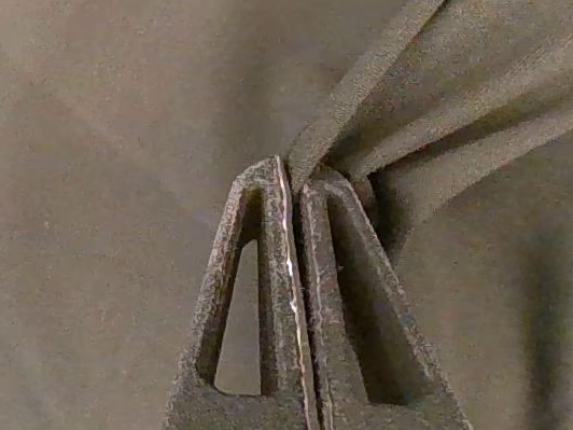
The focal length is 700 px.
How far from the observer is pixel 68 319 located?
0.546 feet

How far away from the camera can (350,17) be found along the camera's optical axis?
149mm

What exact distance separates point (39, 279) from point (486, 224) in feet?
0.342

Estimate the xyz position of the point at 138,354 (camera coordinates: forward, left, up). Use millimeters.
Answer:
(166, 36, -33)

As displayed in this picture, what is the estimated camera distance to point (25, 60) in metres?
0.164

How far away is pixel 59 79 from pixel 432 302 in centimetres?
9.9

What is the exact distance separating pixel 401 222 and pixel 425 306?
20 millimetres

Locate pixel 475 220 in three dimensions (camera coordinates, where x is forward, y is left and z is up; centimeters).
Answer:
(15.5, -4.0, -0.1)

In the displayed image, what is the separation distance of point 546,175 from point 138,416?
0.352 feet

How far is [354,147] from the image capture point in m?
0.141

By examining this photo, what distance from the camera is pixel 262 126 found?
150mm

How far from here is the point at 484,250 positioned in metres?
0.155

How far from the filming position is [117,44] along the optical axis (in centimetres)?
15.8

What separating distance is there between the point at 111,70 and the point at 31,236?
4.5 cm

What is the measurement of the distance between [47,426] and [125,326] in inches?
1.27

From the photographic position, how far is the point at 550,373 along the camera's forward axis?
0.498 ft

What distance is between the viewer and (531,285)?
0.153m

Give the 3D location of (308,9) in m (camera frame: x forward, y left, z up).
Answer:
(0.150, -0.004, 0.044)
